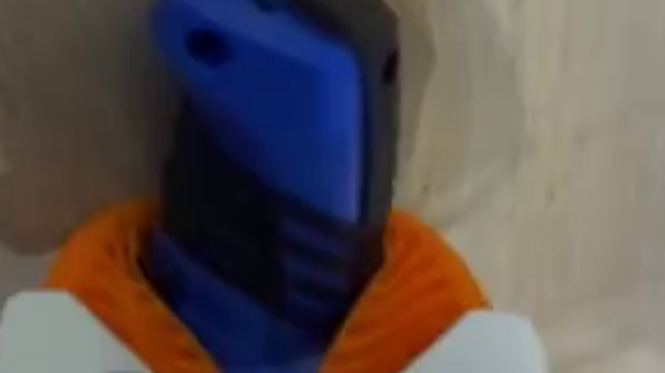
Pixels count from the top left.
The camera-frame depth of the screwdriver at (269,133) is 5.8 inches.
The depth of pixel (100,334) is 5.7 inches.
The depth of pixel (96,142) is 6.6 inches.
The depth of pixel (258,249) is 6.2 inches.
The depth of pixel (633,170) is 9.4 inches.
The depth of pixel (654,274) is 10.8 inches.
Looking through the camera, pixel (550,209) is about 9.3 inches away.
